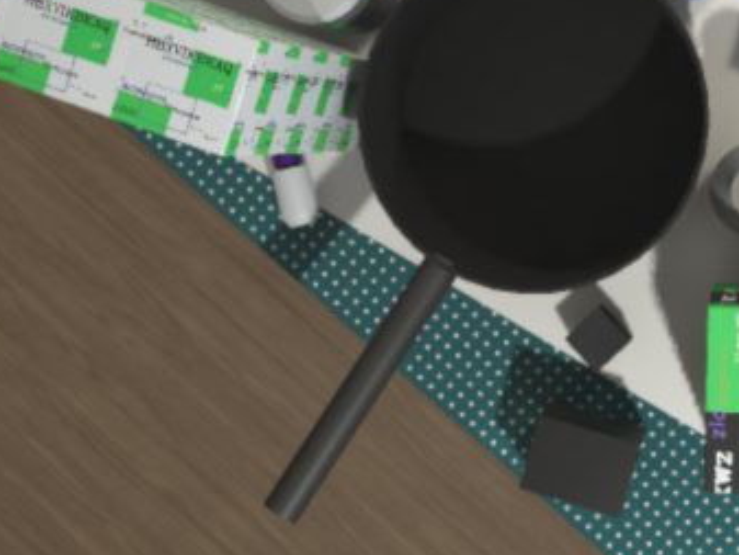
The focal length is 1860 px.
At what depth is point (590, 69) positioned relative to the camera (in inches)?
45.00

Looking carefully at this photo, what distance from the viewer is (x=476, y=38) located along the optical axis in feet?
3.793

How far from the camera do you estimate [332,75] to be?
104.6cm

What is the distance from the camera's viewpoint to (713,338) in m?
0.985

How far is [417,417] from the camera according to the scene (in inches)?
77.05

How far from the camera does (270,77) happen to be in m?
0.923

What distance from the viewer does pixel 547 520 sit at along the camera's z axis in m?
1.938

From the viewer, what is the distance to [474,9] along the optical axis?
115.5cm

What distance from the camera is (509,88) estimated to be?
1.154 meters
